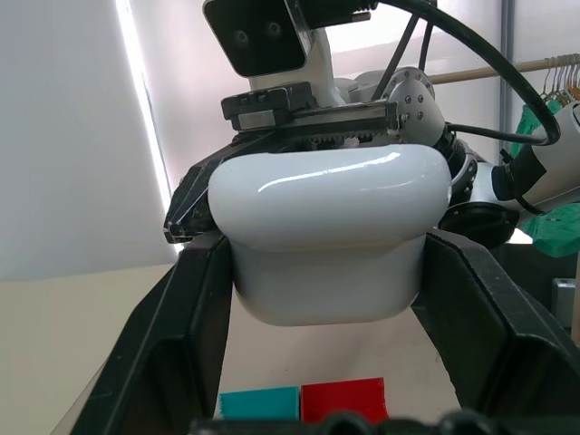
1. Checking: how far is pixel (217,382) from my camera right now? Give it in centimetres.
7.6
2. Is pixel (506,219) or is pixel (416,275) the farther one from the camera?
pixel (506,219)
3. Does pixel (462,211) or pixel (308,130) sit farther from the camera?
pixel (462,211)
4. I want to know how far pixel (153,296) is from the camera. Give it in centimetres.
6.8
